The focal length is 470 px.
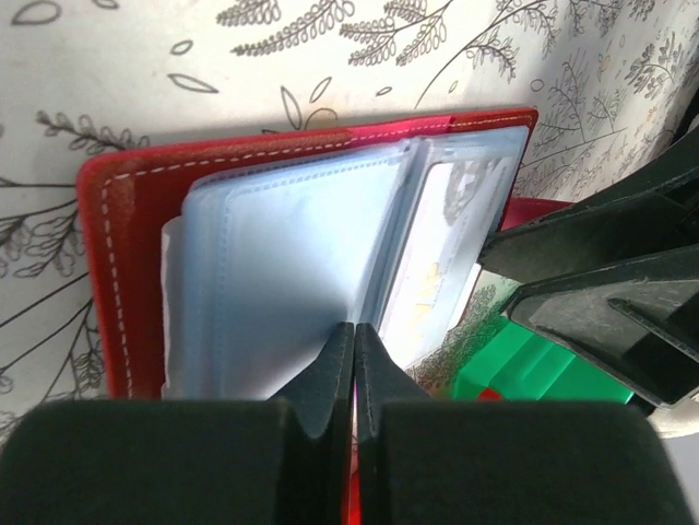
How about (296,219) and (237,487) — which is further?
(296,219)

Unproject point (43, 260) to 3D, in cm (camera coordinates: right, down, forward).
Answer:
(-5.1, 0.0, 7.9)

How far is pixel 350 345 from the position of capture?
122 millimetres

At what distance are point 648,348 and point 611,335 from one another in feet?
0.066

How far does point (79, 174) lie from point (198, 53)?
0.092ft

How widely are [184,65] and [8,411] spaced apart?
0.070 meters

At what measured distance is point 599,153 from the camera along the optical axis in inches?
10.57

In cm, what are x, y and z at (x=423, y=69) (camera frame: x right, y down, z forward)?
(1.9, -5.1, 12.3)

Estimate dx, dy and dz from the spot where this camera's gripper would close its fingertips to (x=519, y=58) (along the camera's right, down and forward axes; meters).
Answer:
(0.054, -0.088, 0.005)

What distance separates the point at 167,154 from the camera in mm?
80

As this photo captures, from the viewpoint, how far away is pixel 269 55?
90mm

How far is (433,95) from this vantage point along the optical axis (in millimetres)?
131

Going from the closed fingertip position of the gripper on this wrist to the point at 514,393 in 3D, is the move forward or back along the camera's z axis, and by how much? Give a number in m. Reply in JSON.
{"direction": "forward", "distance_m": 0.088}

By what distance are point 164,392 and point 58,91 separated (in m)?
0.064

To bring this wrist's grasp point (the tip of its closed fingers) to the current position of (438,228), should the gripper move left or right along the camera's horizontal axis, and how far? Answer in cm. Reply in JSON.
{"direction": "right", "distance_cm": 2.6}

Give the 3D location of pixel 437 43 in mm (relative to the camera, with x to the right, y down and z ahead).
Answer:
(23, -57, 122)

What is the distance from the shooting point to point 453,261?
0.174 metres

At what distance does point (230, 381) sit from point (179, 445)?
0.275 ft

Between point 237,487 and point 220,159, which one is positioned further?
point 220,159

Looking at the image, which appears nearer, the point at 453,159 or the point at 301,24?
the point at 301,24

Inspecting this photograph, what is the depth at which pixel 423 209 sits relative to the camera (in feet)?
0.453

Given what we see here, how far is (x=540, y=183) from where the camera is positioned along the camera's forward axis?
0.223 meters

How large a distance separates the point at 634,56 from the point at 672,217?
9.5cm

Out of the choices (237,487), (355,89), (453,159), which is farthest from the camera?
(453,159)

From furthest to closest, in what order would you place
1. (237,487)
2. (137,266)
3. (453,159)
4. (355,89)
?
(453,159) → (355,89) → (137,266) → (237,487)

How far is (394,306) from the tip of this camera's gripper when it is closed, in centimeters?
1.6

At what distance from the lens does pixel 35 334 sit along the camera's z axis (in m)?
0.084
